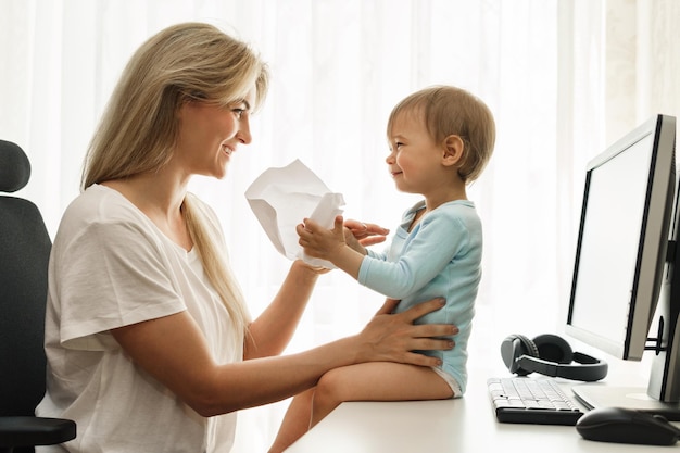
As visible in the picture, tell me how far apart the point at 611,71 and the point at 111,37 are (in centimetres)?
157

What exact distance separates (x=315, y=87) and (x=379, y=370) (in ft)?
4.32

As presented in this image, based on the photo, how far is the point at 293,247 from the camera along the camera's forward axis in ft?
4.12

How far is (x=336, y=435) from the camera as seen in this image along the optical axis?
895 millimetres

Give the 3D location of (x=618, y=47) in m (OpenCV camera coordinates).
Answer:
(0.83, -0.53, 2.18)

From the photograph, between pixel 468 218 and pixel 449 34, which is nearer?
pixel 468 218

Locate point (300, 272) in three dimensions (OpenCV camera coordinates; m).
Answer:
(-0.08, 0.10, 1.53)

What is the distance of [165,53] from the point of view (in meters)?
1.30

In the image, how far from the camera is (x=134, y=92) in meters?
1.29

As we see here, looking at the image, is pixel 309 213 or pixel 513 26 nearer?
pixel 309 213

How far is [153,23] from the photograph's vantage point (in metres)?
2.38

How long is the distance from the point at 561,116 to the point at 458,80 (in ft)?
1.06

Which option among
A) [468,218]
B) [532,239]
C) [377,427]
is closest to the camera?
[377,427]

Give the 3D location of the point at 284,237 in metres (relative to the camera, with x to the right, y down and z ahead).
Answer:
(-0.10, 0.02, 1.26)

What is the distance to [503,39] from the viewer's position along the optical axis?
2.25m

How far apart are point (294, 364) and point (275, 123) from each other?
123 cm

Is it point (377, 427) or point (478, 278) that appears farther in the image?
point (478, 278)

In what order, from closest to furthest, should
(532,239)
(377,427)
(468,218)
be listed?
(377,427)
(468,218)
(532,239)

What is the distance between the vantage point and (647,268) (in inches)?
36.8

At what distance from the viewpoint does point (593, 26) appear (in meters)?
2.19

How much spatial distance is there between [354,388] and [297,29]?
147cm

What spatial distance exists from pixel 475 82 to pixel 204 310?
4.16 feet

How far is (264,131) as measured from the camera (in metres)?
2.30
